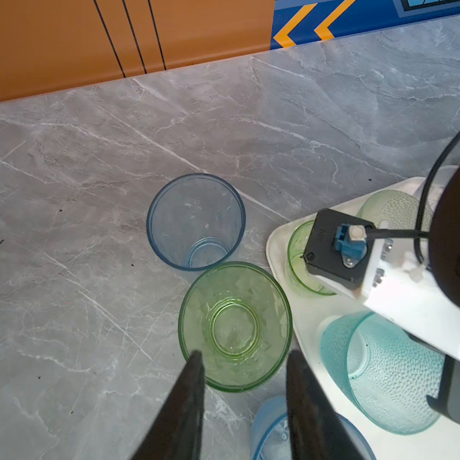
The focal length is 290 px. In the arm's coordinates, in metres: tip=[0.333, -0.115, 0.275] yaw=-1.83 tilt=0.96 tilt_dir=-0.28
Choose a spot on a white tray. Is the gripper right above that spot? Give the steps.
White tray: at (447, 446)
Where the gripper would land: (237, 369)
Offset right in the image ≈ 0.218 m
Offset up in the image ≈ -0.066 m
Image right, in the arm's axes = (cos(yaw), sin(yaw)) = (cos(-1.83), sin(-1.83)) = (-0.256, -0.967)
Image up, in the arm's axes = (-sin(yaw), cos(yaw)) = (0.967, -0.256)
Move = offset right * image right + offset up * image up = 0.218 * (-0.256, -0.967) + (-0.066) * (0.967, -0.256) = (-0.120, -0.194) m
New position = tip + move = (0.333, -0.115) + (-0.120, -0.194) = (0.213, -0.309) m
Distance to move = sqrt((-0.120)^2 + (-0.194)^2) = 0.228 m
Lined up (within 0.02 m)? 0.228 >= 0.02, so no
